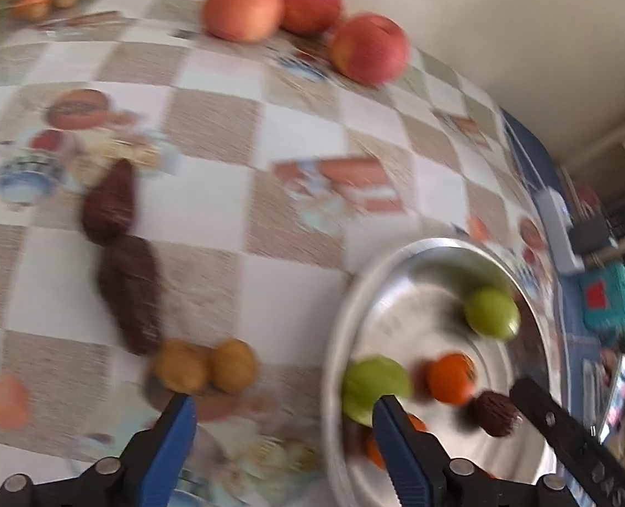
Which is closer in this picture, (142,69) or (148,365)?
(148,365)

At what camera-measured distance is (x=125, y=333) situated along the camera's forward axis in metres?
0.135

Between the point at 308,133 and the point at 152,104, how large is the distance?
11.5 centimetres

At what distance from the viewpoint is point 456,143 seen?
1.092 feet

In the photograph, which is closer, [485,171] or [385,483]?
[385,483]

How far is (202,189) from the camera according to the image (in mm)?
196

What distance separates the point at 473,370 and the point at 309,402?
11.0 centimetres

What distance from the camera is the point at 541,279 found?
0.320 meters

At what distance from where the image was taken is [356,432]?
0.175 metres

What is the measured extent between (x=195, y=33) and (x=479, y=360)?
0.377 metres

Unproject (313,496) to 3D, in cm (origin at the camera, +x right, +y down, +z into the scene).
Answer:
(0.3, 13.3, 15.2)

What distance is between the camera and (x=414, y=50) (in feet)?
1.288

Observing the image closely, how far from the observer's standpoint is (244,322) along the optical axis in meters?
0.178

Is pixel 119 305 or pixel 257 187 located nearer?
pixel 119 305

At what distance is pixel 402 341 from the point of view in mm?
215

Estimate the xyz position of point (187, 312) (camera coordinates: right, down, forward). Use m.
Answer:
(-0.065, 0.030, 0.167)

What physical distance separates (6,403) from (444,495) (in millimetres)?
192

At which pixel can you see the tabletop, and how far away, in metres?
(269, 219), 0.207 metres
